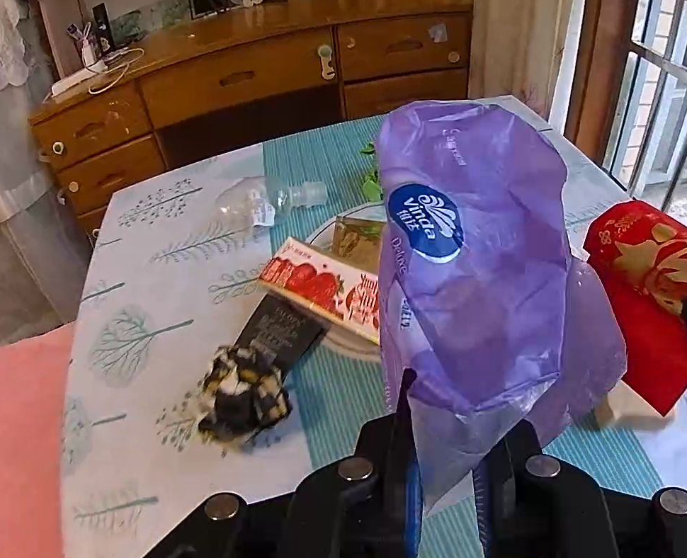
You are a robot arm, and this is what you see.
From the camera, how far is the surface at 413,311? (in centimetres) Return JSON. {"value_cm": 9.9}
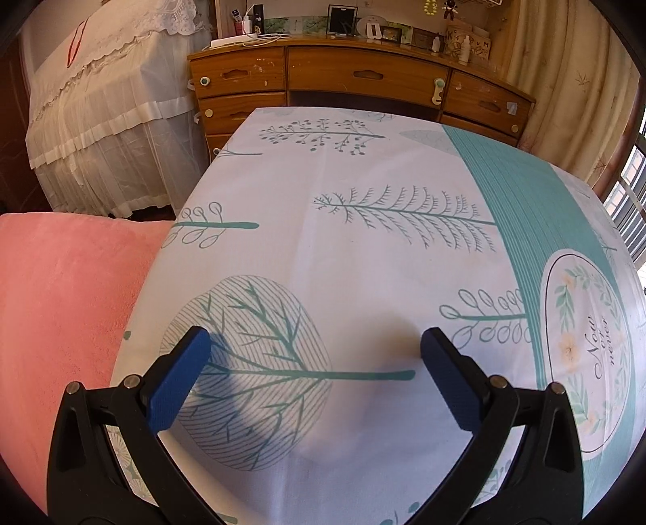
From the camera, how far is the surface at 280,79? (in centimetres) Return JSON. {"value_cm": 62.0}
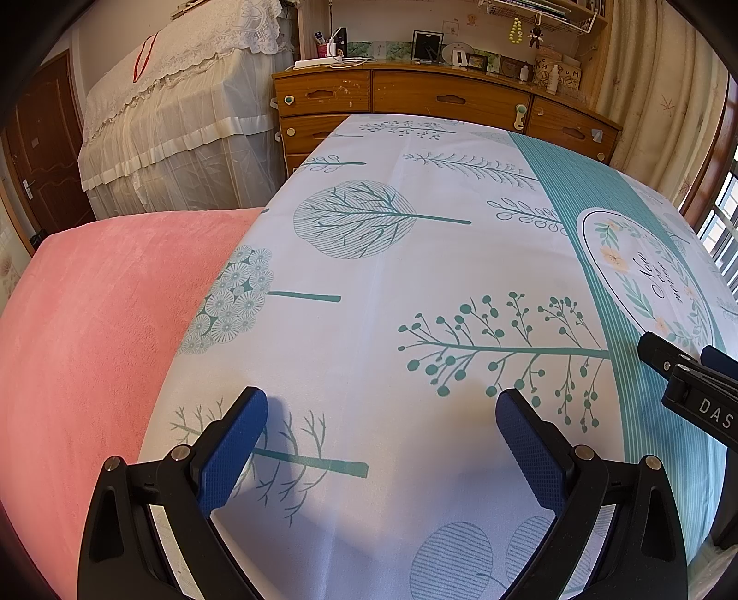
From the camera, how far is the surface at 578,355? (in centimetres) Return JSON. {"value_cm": 12.7}
